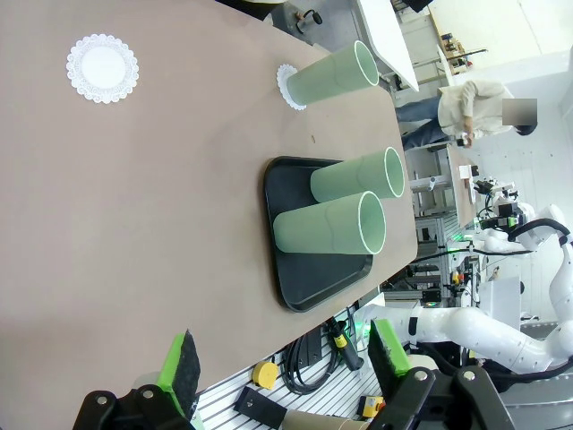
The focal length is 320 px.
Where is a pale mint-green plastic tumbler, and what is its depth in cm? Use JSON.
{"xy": [346, 224], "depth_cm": 40.9}
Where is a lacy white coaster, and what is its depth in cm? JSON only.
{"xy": [102, 67], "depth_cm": 31.3}
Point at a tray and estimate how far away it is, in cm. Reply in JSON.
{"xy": [309, 278], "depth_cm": 56.9}
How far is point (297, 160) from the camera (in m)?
0.56
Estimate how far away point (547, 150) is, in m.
3.69
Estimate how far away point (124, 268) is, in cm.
32.3
